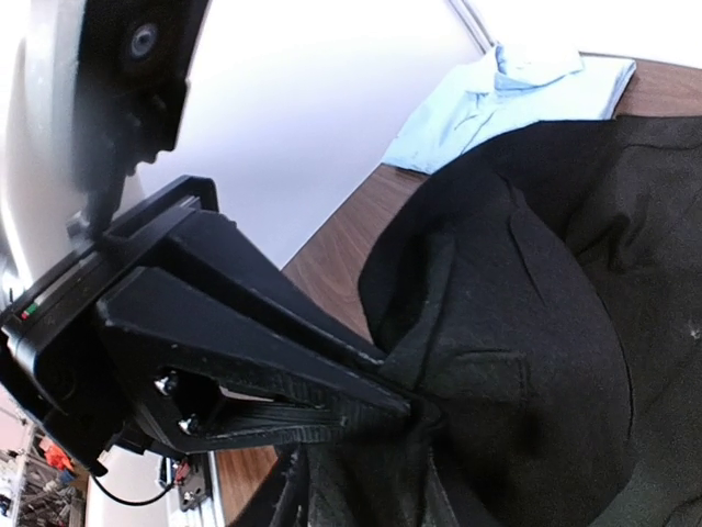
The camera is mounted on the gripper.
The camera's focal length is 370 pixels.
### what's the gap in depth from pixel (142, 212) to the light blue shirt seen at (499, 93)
0.271 metres.

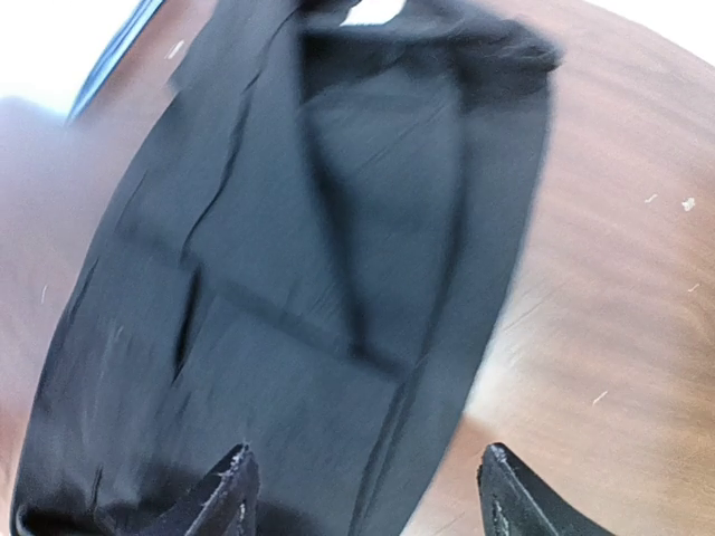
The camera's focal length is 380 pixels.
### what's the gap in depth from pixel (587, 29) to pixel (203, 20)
0.060 metres.

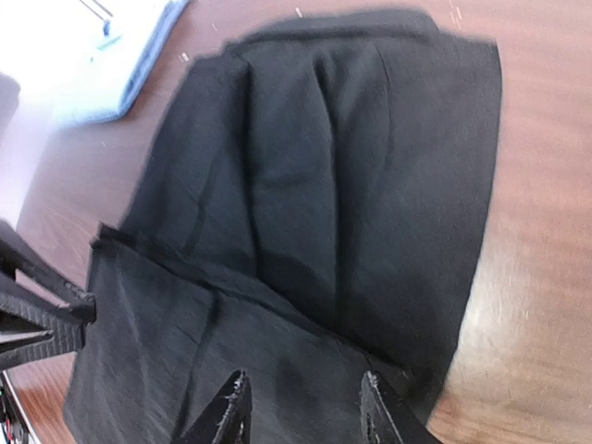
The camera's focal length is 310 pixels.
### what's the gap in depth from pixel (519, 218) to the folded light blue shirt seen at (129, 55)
0.189 metres.

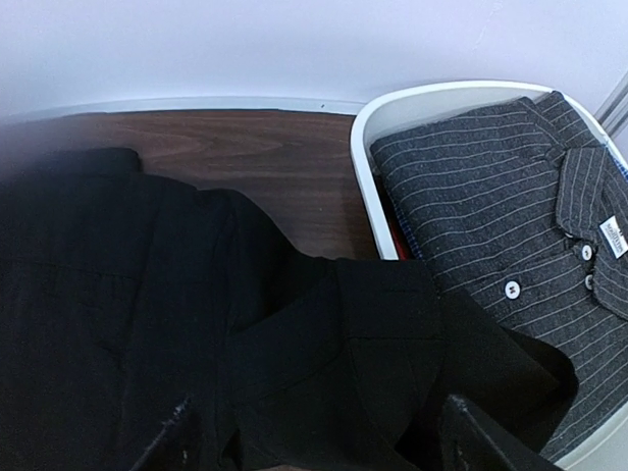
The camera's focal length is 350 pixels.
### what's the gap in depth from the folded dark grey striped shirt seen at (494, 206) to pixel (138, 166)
0.091 metres.

